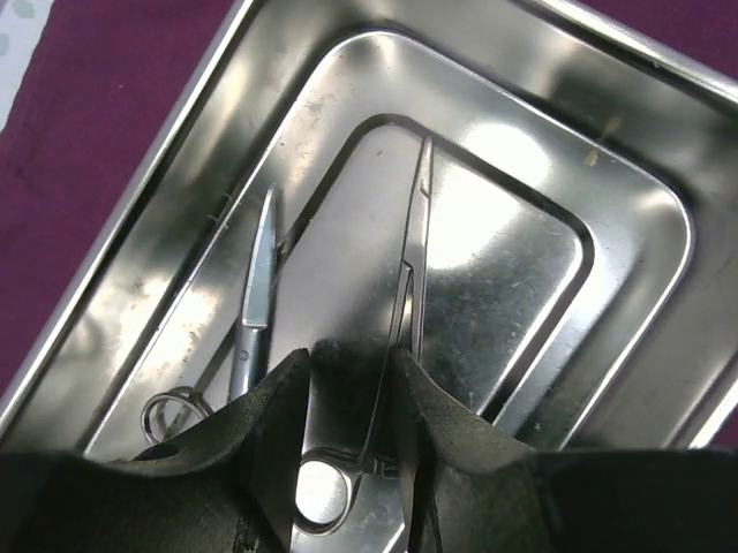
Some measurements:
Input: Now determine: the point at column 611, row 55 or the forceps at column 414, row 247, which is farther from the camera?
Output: the forceps at column 414, row 247
